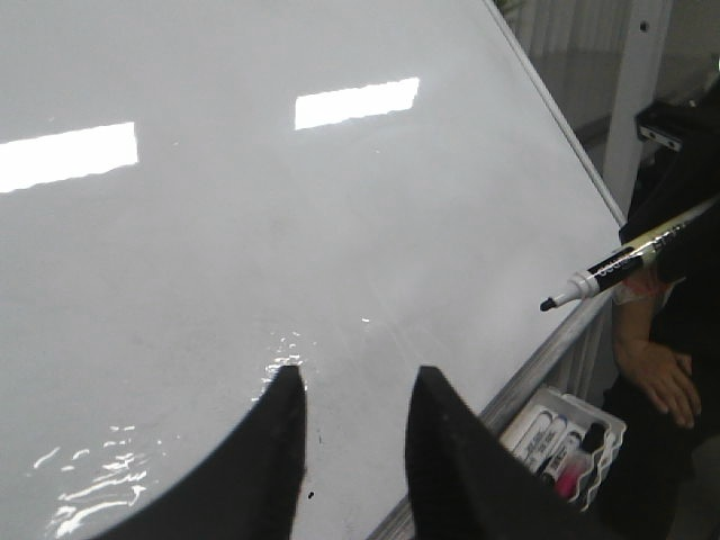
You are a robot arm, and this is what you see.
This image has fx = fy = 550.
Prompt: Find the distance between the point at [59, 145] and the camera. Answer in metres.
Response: Approximately 0.272 metres.

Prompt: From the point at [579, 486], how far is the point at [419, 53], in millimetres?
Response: Approximately 441 millimetres.

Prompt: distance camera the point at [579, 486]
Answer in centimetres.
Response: Approximately 54.9 centimetres.

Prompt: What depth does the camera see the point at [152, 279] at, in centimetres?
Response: Approximately 27.6 centimetres.

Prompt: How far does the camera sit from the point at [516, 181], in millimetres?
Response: Approximately 527 millimetres.

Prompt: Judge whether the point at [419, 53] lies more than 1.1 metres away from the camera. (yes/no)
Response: No.

